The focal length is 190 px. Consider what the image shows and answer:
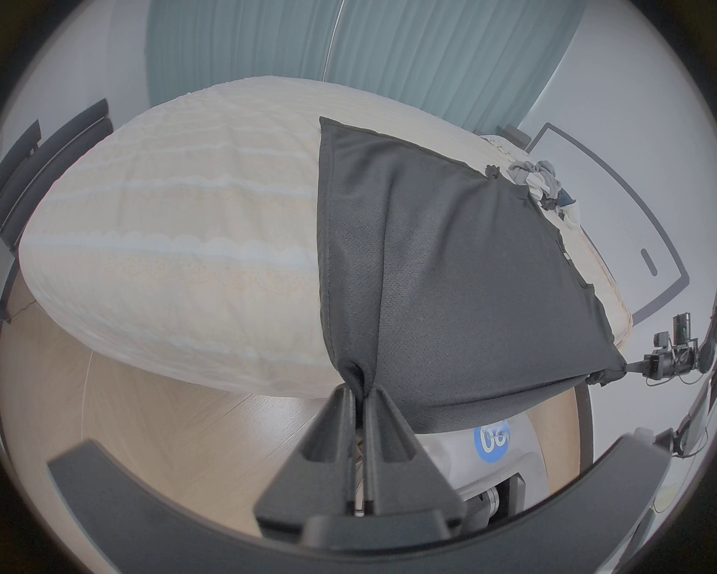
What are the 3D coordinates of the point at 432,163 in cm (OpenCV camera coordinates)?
(12.5, -20.8, 28.0)

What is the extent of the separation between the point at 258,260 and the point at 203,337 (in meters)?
0.06

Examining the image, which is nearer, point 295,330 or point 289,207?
point 295,330

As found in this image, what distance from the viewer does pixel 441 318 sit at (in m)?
0.14

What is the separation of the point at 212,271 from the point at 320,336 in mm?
81

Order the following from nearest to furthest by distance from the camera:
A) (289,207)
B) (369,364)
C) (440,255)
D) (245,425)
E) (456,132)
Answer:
(369,364) < (289,207) < (440,255) < (245,425) < (456,132)

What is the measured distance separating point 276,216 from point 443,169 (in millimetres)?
285

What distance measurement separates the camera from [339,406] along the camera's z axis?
7.1cm

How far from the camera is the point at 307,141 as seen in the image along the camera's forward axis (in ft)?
0.73

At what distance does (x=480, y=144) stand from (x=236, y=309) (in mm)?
1291

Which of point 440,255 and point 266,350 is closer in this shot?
point 266,350

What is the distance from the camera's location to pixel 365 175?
0.642 ft

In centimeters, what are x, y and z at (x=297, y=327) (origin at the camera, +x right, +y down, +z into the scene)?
(-3.7, 2.5, 11.4)

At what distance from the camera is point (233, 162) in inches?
6.34

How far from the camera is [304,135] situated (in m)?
0.23

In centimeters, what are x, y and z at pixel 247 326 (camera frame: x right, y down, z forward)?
(-6.7, 2.4, 10.6)

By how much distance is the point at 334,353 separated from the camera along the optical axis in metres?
0.11

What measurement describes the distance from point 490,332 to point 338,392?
145 mm

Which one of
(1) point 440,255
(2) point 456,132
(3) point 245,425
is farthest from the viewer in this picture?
(2) point 456,132

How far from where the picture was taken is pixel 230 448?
0.32 metres

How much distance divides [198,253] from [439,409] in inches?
7.73

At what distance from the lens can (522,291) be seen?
0.626 feet

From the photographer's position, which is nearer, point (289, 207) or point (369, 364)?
point (369, 364)
